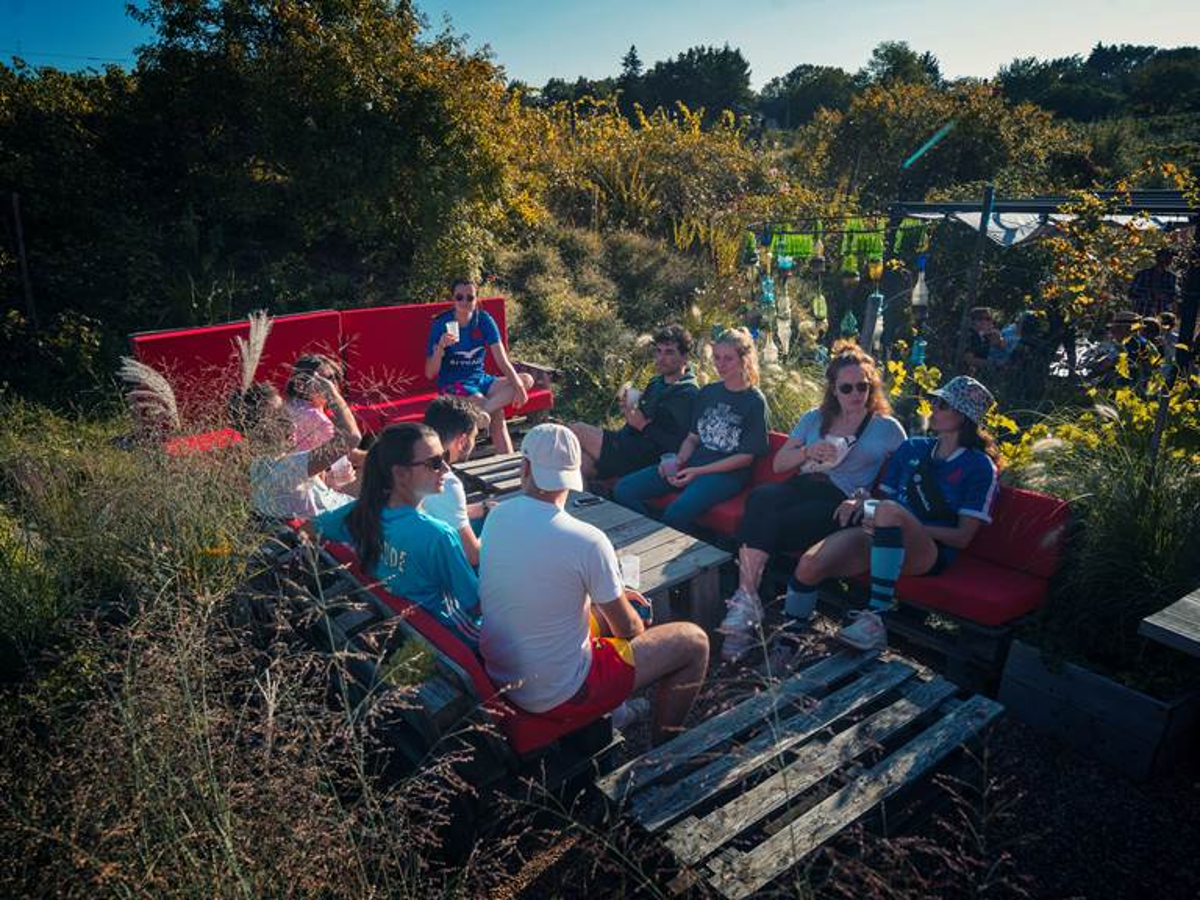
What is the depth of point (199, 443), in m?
3.891
